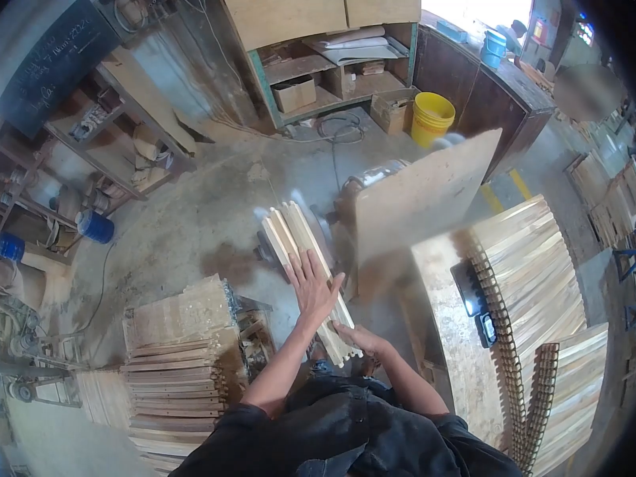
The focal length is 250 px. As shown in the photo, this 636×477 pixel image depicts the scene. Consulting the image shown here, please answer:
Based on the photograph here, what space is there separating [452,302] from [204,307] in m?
0.817

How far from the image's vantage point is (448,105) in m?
1.525

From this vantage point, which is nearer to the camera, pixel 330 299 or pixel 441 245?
pixel 330 299

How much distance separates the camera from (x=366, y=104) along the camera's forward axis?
203.7 cm

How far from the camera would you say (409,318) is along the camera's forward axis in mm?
1181

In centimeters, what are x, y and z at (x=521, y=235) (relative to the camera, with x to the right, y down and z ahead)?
(66.9, -2.2, 59.3)

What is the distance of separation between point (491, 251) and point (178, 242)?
2.007 m

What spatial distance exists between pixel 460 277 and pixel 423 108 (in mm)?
1528

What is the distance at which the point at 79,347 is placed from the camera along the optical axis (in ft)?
5.036

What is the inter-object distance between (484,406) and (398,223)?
682 mm

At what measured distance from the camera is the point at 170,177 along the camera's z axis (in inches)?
76.98

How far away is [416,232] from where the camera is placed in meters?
0.892

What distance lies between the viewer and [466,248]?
2.155 feet

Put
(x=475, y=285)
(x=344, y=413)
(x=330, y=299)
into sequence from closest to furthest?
1. (x=344, y=413)
2. (x=330, y=299)
3. (x=475, y=285)

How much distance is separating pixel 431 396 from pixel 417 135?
1.894m

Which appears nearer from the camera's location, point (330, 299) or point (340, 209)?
point (330, 299)

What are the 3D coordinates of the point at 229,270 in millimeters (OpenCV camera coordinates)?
(-598, 216, 1583)

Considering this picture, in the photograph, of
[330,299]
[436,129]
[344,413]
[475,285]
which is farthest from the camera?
[436,129]

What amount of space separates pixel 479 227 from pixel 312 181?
136.0 cm

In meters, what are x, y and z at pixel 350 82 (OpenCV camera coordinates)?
(0.305, -1.298, 1.734)

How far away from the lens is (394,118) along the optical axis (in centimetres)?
174.7

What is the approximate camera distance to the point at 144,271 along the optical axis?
1699 millimetres
